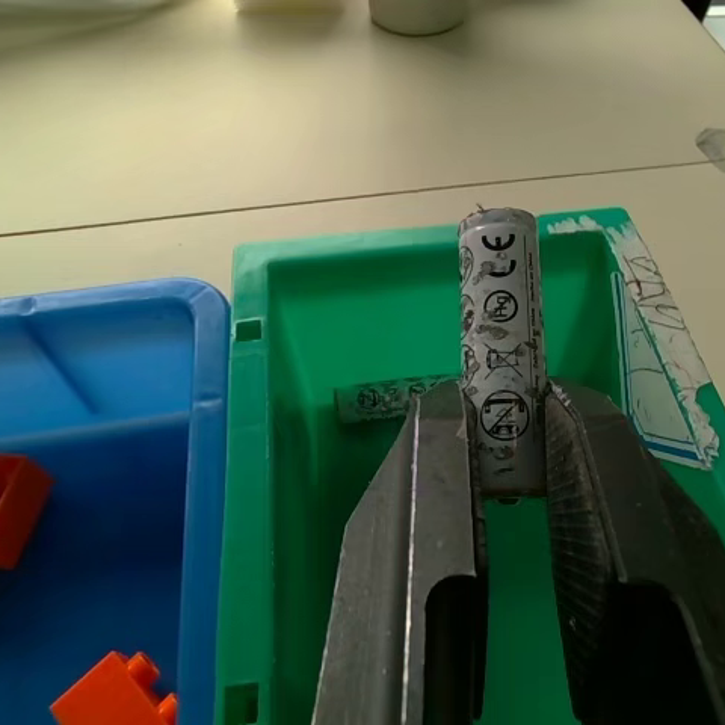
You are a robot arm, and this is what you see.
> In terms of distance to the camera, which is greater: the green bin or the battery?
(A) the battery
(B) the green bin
(B)
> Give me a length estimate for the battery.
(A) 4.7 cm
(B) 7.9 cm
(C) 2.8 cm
(A)
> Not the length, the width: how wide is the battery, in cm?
1.3 cm
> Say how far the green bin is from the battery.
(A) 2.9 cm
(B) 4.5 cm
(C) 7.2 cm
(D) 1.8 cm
(C)
